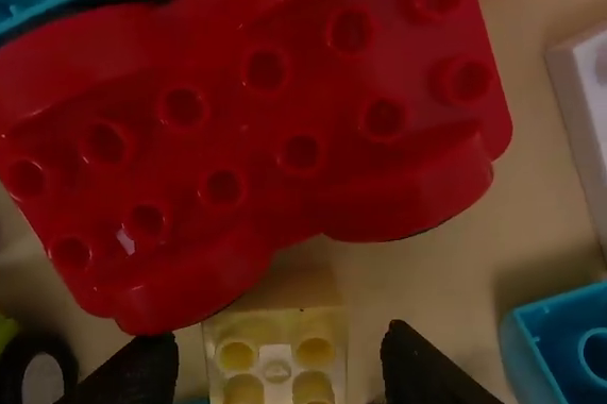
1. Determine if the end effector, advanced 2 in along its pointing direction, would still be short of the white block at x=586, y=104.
no
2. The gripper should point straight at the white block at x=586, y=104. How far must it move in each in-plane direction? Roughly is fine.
3 in right, 2 in up
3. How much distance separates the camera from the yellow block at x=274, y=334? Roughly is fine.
4 in
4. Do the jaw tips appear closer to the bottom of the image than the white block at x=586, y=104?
yes
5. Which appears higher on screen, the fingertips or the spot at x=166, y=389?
the fingertips
